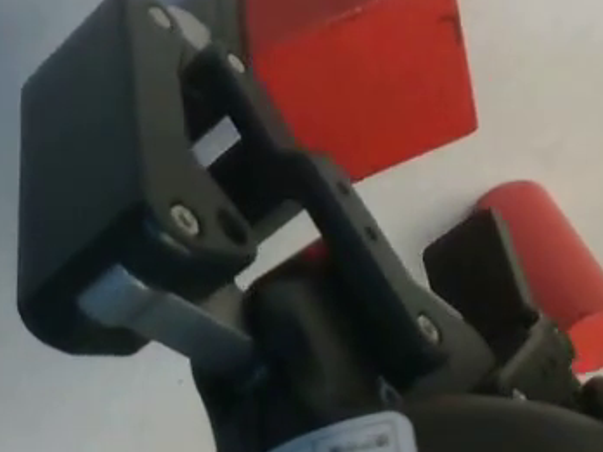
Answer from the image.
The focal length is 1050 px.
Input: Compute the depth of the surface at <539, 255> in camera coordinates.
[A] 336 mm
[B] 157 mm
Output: [A]
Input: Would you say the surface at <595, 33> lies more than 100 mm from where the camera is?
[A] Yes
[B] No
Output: [A]
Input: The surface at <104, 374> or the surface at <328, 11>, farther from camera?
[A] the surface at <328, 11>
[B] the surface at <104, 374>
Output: [B]
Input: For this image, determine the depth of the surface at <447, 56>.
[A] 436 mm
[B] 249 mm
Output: [B]
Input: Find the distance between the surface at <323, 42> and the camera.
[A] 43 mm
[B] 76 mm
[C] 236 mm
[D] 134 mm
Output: [C]
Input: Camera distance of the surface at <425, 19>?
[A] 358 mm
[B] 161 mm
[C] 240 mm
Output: [C]
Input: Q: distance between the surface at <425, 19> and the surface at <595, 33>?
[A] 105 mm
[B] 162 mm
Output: [A]
